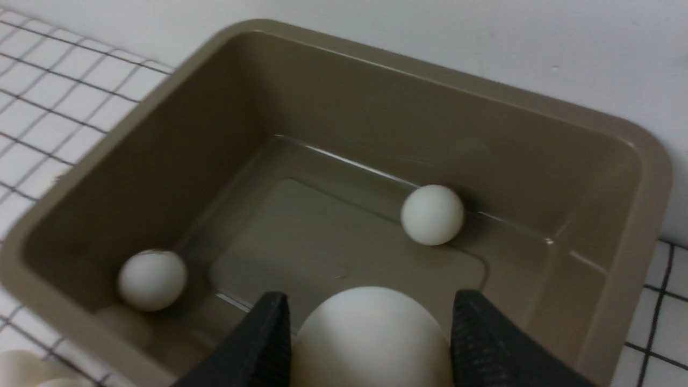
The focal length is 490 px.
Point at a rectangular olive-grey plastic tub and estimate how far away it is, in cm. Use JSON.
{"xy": [254, 173], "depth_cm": 41.3}
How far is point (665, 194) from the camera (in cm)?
25.9
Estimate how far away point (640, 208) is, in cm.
25.5
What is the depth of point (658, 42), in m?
0.261
